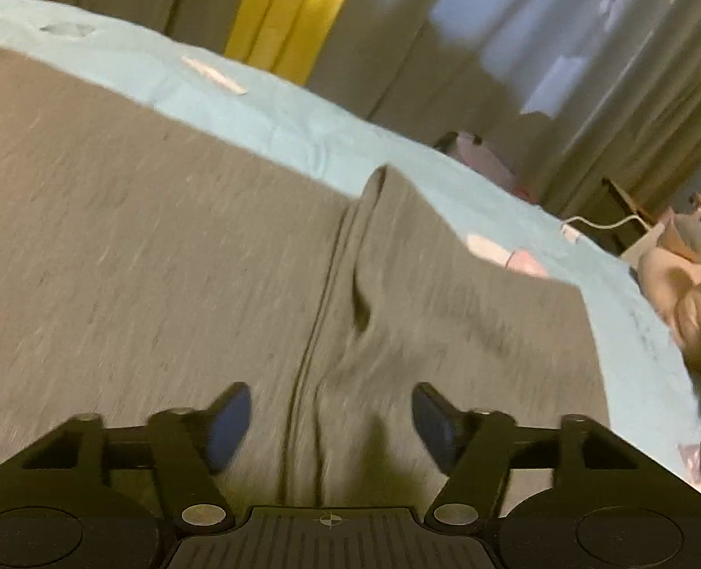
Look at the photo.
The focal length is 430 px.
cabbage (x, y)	no cabbage visible
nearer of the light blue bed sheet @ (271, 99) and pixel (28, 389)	pixel (28, 389)
